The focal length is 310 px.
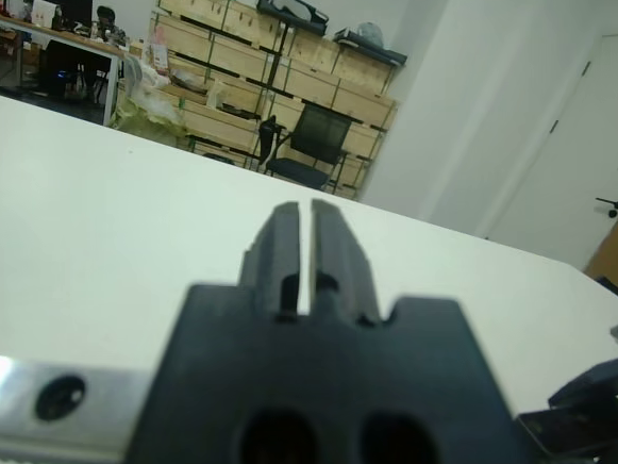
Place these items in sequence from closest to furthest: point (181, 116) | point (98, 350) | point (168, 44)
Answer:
point (98, 350) → point (181, 116) → point (168, 44)

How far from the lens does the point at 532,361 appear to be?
32.7cm

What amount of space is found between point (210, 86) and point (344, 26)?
134.8 cm

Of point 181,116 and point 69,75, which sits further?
point 69,75

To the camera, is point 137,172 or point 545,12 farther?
point 545,12

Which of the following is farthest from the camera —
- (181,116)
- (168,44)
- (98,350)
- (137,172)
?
(168,44)

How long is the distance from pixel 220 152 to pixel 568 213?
265.5 cm

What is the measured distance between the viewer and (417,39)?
2568 mm

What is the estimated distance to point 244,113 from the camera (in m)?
2.776

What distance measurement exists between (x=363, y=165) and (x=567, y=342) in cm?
266.7

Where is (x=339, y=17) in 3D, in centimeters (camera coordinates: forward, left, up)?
(284.8, -27.9, 194.3)

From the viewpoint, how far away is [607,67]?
220.0cm

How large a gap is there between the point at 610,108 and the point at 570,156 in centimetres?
37.8

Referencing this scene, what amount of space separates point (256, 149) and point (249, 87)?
617mm

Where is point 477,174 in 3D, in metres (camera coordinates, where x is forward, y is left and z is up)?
(2.754, -1.456, 0.503)

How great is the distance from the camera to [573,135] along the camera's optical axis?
2341 mm

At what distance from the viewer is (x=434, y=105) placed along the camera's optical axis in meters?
2.567

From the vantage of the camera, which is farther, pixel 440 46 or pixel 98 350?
pixel 440 46

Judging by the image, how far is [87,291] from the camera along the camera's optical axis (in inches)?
8.52

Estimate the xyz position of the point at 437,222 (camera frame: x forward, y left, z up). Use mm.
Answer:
(2909, -1181, 83)

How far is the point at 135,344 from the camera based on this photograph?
0.630 feet

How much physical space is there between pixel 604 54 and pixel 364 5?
1907 millimetres

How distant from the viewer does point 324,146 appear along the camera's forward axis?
2.510m
